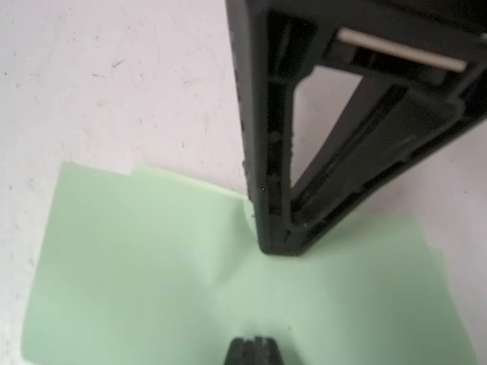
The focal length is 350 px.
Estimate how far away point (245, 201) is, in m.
0.126
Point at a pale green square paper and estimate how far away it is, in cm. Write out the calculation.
Location: (154, 279)
Opposite edges: (36, 270), (474, 353)
Apparent size = sqrt((474 - 36)**2 + (353 - 270)**2) = 446 px
Physical size ~ 13.7 cm
Depth = focal length * physical size / apparent size = 350 * 13.7 / 446 = 10.8 cm
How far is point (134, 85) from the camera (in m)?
0.151
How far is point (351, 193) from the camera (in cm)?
10.3
